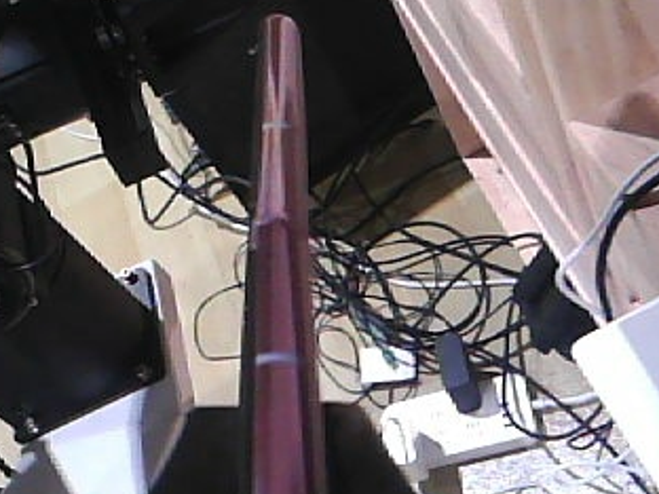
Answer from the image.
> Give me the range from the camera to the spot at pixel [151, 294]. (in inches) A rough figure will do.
Around 22 inches.
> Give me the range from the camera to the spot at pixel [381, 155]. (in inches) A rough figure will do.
Around 65 inches.
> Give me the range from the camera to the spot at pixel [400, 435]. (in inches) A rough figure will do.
Around 53 inches.
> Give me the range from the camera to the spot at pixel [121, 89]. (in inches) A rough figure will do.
Around 16 inches.
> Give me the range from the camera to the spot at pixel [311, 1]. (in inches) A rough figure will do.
Around 56 inches.
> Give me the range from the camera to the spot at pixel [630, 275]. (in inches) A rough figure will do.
Around 20 inches.
